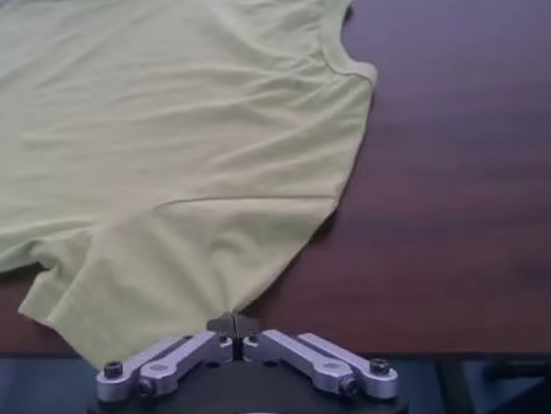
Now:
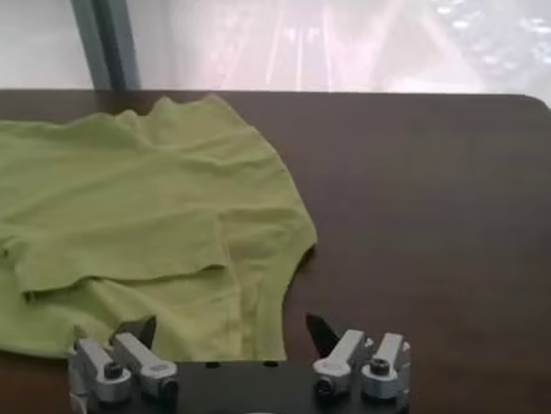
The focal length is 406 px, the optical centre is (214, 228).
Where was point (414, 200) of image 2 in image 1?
out of view
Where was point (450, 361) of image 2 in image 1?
[476, 87]
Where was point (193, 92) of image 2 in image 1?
out of view
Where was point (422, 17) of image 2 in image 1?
out of view
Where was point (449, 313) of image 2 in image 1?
[471, 55]
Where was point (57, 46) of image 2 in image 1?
out of view
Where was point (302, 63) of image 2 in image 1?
out of view
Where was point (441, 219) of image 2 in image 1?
out of view
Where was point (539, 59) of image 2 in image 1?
out of view
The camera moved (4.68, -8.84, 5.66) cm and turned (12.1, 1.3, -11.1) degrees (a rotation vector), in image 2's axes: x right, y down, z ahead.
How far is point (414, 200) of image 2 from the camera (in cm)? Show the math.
Match in image 1: out of view, so can't triangulate
Depth by eye ≈ 38.4 cm
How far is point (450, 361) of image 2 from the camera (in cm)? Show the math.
Match in image 1: (476, 87)
Lens distortion: small
Without the rotation = (476, 87) rotated by (-12.1, -1.3, 11.1) degrees = (467, 227)
Shift in y = 227 − 361 = -134 px
Pixels from centre = 227 − 228 = -1 px
Depth = (focal length × move down − pixels from centre × move ahead) ÷ shift = (406 × (-8.84) − (-1) × 5.66) ÷ (-134) = (-3589.04 − (-5.66)) ÷ (-134) = -3583.38 ÷ (-134) = 26.7 cm
